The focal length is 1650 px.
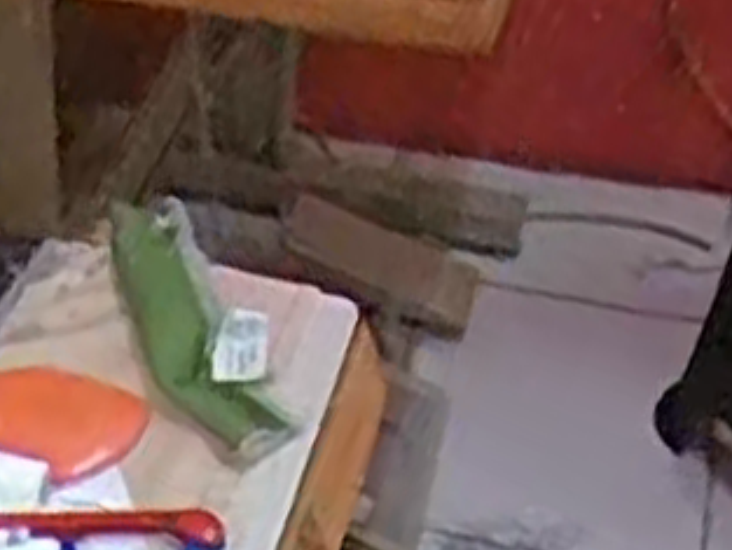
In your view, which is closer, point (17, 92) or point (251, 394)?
point (251, 394)

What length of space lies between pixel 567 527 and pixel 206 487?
1.12 m

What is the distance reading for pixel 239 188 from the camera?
6.050 feet

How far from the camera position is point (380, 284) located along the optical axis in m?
1.89

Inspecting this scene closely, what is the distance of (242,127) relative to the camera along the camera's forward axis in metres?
1.77

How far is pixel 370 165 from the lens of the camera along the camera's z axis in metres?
1.96

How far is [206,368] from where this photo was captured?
54.0 centimetres

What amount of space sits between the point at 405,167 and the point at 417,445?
1.609 ft

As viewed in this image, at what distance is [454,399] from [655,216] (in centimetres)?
45.4

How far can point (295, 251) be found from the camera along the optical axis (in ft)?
6.24

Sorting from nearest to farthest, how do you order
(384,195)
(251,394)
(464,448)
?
(251,394)
(464,448)
(384,195)

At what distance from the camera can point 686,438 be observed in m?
1.72

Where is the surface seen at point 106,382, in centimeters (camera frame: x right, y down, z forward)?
(-8.3, 3.4, 52.2)

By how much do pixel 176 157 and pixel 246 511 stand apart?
131.2 cm

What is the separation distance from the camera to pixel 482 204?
1.97 meters

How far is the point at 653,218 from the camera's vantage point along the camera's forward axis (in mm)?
1999

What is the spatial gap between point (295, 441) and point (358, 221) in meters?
1.41

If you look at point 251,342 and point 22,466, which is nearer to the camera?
point 22,466

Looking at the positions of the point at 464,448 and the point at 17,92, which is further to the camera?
the point at 464,448

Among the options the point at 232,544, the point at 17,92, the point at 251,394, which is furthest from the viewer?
the point at 17,92

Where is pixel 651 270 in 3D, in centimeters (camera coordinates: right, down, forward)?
(33.1, -0.5, 194.3)

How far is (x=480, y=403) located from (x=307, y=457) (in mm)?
1188

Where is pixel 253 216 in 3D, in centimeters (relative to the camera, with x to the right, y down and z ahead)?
(-12.8, -6.6, 187.3)
